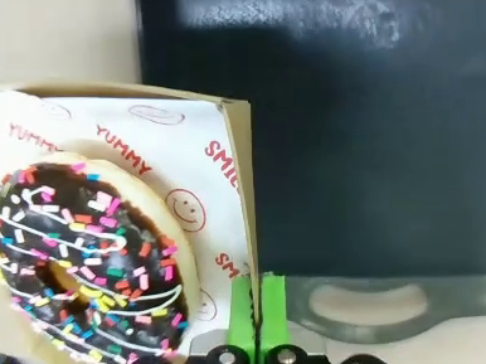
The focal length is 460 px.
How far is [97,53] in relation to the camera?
27.7 centimetres

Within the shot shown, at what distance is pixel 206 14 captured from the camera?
0.256m

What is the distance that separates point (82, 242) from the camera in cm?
14.5

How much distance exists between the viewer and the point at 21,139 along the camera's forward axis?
0.137 meters

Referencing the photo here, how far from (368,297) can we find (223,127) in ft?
0.743

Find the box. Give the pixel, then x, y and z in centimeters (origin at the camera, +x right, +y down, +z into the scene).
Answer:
[238,139], at (-0.1, -1.2, 13.2)

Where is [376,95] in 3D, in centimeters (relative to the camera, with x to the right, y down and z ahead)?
(8.0, -5.2, 26.1)

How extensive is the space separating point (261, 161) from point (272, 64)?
0.201 ft

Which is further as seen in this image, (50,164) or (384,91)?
(384,91)

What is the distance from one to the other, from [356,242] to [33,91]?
230mm

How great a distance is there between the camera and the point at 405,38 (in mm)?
246

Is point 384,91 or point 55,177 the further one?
point 384,91

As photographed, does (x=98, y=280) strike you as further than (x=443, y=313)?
No

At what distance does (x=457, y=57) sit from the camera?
24.5 centimetres

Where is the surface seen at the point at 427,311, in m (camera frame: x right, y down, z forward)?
(0.128, 0.091, 0.293)

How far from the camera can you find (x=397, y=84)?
257mm

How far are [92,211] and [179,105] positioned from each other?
4.5 cm

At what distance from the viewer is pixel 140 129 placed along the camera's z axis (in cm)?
13.2
